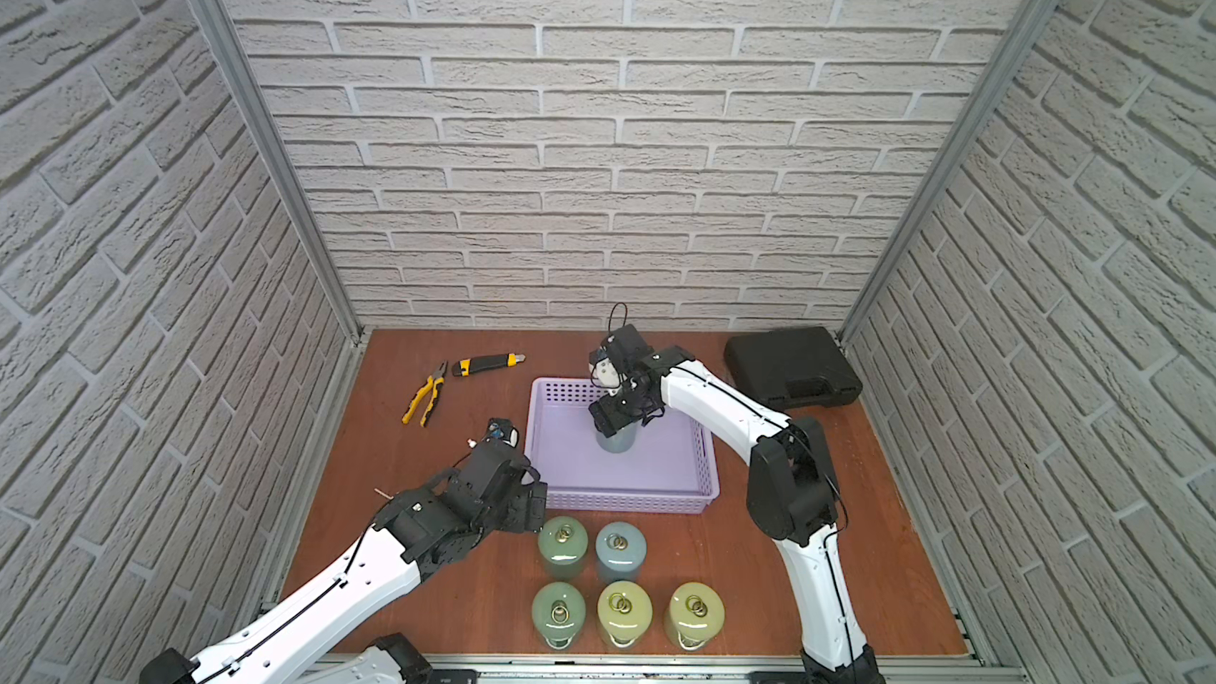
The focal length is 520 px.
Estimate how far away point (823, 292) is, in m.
1.176
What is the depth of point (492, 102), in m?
0.866
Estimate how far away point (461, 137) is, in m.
0.909
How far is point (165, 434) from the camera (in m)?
0.689
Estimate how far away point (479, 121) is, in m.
0.894
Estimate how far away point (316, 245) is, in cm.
105.2
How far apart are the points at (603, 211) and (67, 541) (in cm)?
91.7
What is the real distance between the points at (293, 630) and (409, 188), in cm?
80.1
